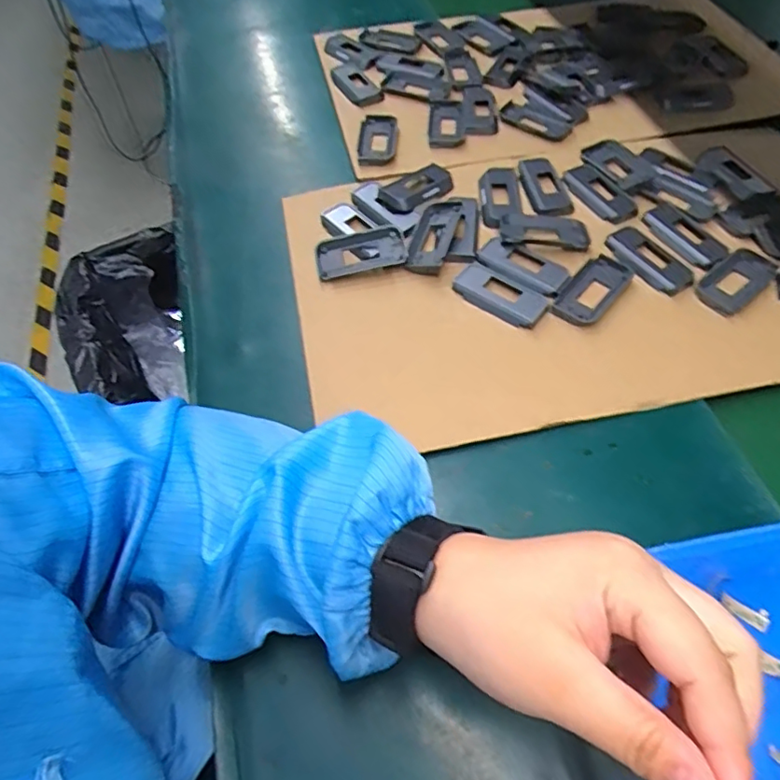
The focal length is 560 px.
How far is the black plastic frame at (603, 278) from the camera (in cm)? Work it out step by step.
Endpoints: (617, 262), (566, 321)
Real span ~ 6.1 cm
Span in pixels = sqrt((617 - 566)**2 + (321 - 262)**2) = 78 px
Depth = focal length * real span / span in pixels = 560 * 6.1 / 78 = 43.8 cm
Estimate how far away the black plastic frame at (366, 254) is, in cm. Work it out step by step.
Endpoints: (316, 263), (405, 243)
Real span ~ 7.6 cm
Span in pixels = sqrt((405 - 316)**2 + (263 - 243)**2) = 91 px
Depth = focal length * real span / span in pixels = 560 * 7.6 / 91 = 46.8 cm
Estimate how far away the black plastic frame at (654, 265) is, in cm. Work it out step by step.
Endpoints: (611, 234), (685, 288)
Real span ~ 7.4 cm
Span in pixels = sqrt((685 - 611)**2 + (288 - 234)**2) = 92 px
Depth = focal length * real span / span in pixels = 560 * 7.4 / 92 = 45.0 cm
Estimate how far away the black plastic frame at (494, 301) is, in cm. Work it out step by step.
Endpoints: (458, 275), (541, 317)
Real span ~ 7.4 cm
Span in pixels = sqrt((541 - 458)**2 + (317 - 275)**2) = 93 px
Depth = focal length * real span / span in pixels = 560 * 7.4 / 93 = 44.6 cm
